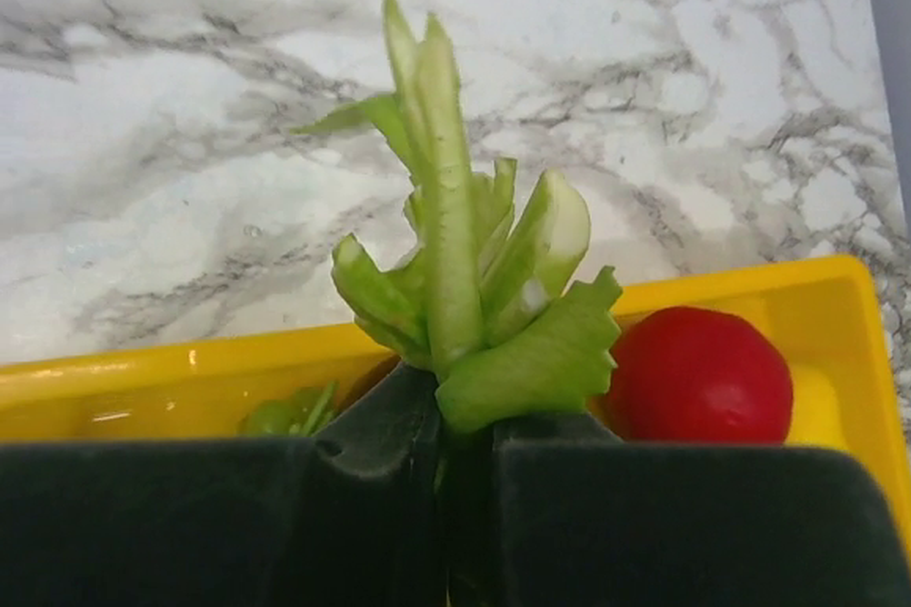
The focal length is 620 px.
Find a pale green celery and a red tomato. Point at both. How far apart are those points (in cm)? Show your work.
Pale green celery: at (557, 365), depth ~ 9.0 cm
Red tomato: at (697, 378), depth ~ 25.2 cm
Difference in the image plane ~ 7.9 cm
Depth difference = 25.2 - 9.0 = 16.2 cm
Distance = sqrt(difference in the image plane**2 + depth difference**2) = sqrt(7.9**2 + 16.2**2) = 18.0 cm
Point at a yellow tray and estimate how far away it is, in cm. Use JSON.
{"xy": [812, 307], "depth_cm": 32.4}
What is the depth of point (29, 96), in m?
0.24
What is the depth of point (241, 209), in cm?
26.0
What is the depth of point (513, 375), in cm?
9.0
